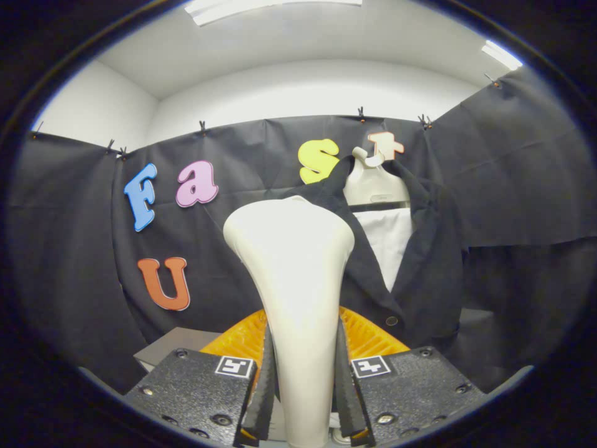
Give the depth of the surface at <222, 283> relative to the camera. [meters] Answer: 0.736
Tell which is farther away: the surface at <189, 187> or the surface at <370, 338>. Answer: surface at <189, 187>
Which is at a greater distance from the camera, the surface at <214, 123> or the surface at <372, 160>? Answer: surface at <214, 123>
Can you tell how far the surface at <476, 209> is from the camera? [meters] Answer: 0.595
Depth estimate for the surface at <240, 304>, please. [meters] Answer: 0.722
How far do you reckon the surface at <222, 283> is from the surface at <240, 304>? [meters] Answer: 0.121
